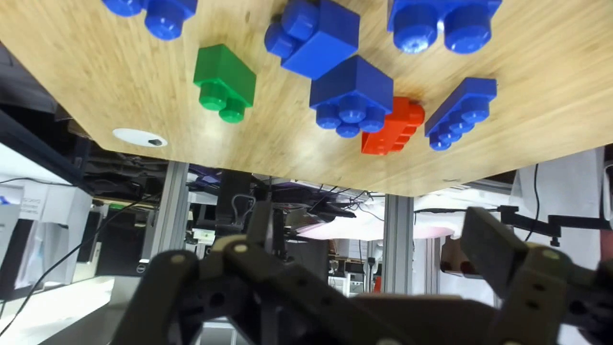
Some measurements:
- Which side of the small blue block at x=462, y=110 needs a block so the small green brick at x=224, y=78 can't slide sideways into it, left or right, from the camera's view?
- Left.
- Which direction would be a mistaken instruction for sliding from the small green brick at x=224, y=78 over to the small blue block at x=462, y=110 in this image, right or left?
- Left.
